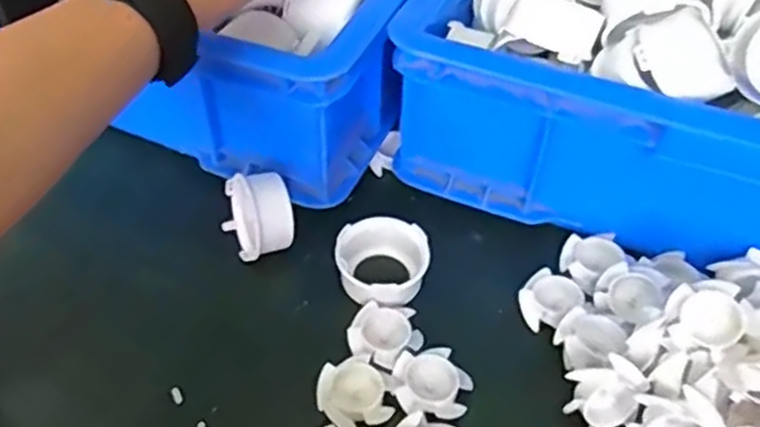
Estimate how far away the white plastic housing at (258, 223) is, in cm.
44.3
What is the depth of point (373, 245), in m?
0.412
